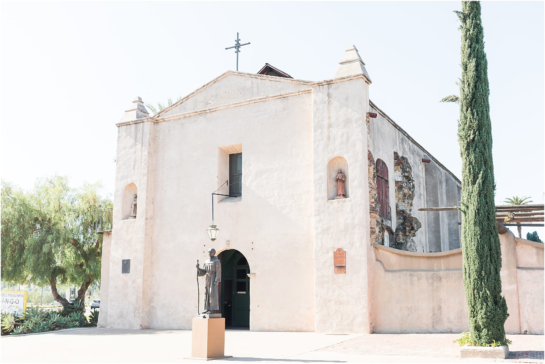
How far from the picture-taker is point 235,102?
16.8 meters

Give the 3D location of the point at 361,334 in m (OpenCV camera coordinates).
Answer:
(2.32, 3.95, 13.22)

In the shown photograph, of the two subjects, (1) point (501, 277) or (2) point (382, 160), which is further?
(2) point (382, 160)

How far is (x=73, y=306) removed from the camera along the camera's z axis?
2041 cm

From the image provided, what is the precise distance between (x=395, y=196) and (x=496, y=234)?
872cm

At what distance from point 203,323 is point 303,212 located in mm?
6101

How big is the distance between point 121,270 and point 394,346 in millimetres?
10156

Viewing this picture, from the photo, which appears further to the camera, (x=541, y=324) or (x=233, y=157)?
(x=233, y=157)

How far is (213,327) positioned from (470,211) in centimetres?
527

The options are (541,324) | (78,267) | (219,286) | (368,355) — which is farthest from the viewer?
(78,267)

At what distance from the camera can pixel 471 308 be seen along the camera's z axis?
927cm

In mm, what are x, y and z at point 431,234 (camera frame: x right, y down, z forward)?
(6477, 2131, 20734)

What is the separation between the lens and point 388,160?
57.0 ft

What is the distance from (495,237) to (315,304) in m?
6.07

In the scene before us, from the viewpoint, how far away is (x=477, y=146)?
952cm

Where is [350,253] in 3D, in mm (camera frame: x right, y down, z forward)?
(2107, 1955, 13836)

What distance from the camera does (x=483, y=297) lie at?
917 centimetres

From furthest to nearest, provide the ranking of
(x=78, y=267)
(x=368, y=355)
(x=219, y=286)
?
1. (x=78, y=267)
2. (x=219, y=286)
3. (x=368, y=355)

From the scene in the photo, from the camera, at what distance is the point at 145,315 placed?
1675 centimetres

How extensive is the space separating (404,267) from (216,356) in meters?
6.36

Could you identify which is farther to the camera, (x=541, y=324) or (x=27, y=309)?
(x=27, y=309)

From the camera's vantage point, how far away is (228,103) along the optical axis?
17.0 metres

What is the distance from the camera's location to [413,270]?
1359 cm
